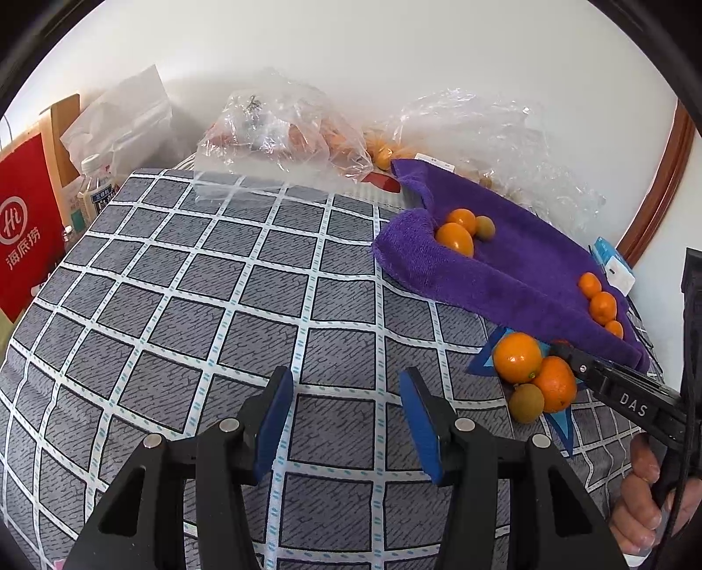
The scene depth at pixel (318,522) is 8.1 centimetres.
Between pixel (437,423) and pixel (382,386), the one that comes first in depth is pixel (437,423).
Pixel (533,224) lies at roughly 30.2 centimetres from the camera.
In this photo, of pixel (523,119) and pixel (511,160), the more distant one is pixel (511,160).
Relative to the camera, pixel (231,470) sits at a depth of 5.7 centimetres.
From pixel (231,470) to pixel (533,224) it is 41.4 centimetres.
